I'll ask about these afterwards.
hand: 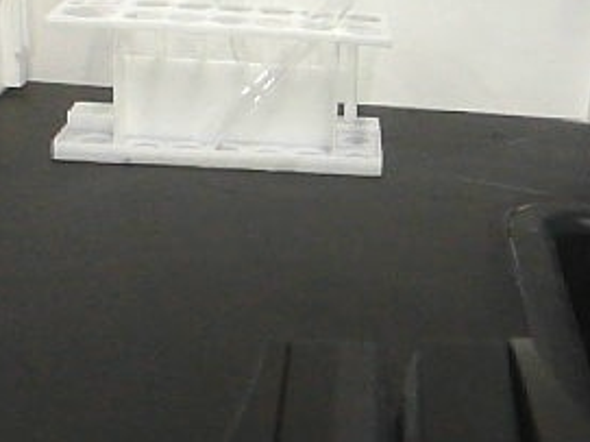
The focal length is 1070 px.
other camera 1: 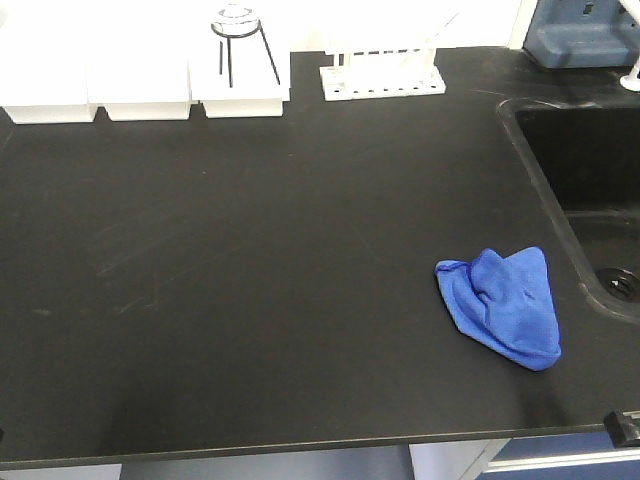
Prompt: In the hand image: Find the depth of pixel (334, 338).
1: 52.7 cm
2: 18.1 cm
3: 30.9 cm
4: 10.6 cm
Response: 1: 52.7 cm

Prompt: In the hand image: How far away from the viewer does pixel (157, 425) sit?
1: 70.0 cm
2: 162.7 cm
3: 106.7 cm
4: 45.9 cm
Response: 4: 45.9 cm

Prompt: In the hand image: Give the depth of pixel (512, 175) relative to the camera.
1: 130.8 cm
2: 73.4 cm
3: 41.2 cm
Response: 2: 73.4 cm

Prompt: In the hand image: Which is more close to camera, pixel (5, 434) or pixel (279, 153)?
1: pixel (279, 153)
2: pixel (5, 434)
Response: 2: pixel (5, 434)

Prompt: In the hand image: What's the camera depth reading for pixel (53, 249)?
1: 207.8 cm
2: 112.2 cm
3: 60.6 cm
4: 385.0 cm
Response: 3: 60.6 cm

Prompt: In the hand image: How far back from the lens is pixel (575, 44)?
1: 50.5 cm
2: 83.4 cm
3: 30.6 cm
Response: 2: 83.4 cm

